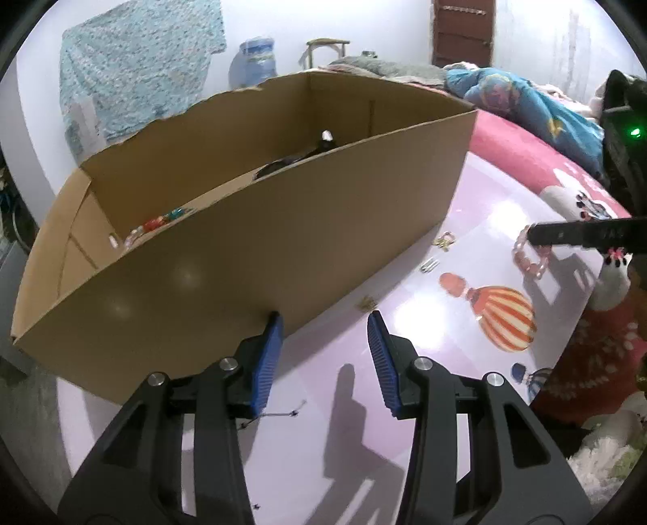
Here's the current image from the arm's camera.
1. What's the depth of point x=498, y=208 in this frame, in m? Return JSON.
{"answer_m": 0.220}
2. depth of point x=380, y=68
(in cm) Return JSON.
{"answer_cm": 57.2}
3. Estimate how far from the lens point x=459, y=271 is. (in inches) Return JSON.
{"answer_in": 7.0}
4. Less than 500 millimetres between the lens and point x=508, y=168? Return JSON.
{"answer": true}
